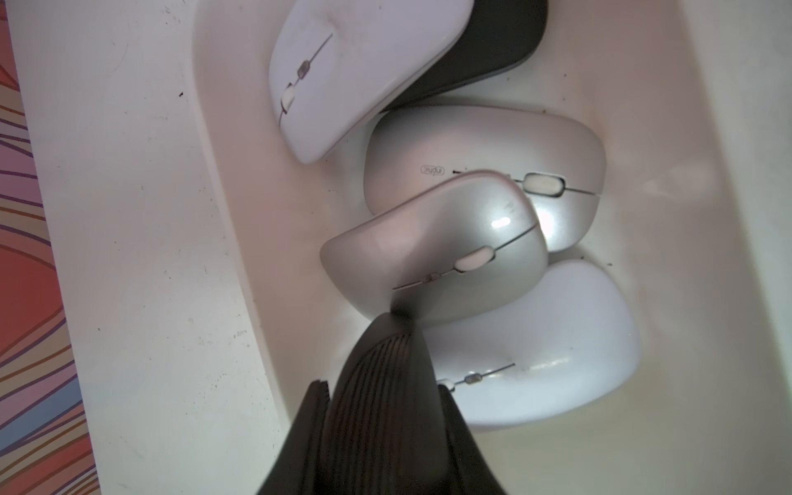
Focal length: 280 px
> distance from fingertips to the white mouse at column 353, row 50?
12.7 cm
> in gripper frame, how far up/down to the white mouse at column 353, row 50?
up: 10.3 cm
